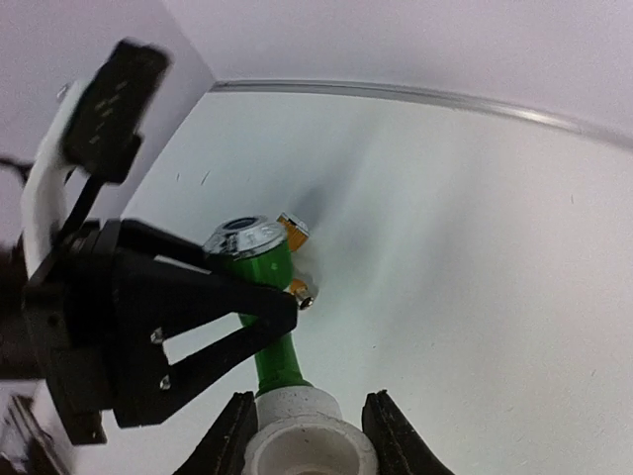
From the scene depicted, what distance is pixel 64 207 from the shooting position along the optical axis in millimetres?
111

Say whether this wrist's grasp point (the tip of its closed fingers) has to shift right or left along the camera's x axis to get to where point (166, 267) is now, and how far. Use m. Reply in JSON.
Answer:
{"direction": "left", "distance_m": 0.052}

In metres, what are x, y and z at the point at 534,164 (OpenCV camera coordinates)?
(0.258, -0.084, 0.326)

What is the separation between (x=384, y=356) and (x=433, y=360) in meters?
0.05

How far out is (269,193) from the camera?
43.7 centimetres

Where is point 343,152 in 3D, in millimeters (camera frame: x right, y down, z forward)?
(44, -109, 425)

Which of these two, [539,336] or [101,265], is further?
[539,336]

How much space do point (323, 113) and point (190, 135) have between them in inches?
10.01

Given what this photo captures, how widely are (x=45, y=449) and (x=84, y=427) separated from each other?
524 mm

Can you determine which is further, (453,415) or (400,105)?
(400,105)

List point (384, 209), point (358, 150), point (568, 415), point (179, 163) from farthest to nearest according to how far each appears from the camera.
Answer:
1. point (179, 163)
2. point (358, 150)
3. point (384, 209)
4. point (568, 415)

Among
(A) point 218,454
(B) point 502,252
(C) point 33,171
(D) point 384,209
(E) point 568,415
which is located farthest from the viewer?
(D) point 384,209

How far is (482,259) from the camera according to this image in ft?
1.00

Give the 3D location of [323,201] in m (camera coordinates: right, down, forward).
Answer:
(0.017, -0.043, 0.401)

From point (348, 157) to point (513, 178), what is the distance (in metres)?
0.20

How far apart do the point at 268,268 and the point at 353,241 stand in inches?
9.08

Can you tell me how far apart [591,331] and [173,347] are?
47.5cm

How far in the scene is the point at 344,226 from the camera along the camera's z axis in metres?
0.38

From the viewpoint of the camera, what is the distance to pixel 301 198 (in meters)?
0.41

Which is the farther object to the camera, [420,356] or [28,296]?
[420,356]

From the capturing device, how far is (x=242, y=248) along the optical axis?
14.2 cm

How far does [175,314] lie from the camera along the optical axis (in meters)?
0.11

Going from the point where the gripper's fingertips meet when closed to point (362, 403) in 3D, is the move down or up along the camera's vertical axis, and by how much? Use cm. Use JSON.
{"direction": "down", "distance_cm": 10.0}

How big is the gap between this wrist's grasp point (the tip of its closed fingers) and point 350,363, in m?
0.23

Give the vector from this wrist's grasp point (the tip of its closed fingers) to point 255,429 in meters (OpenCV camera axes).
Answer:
(-0.016, -0.001, -0.014)

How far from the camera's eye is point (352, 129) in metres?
0.44

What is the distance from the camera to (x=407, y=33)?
38.0 cm
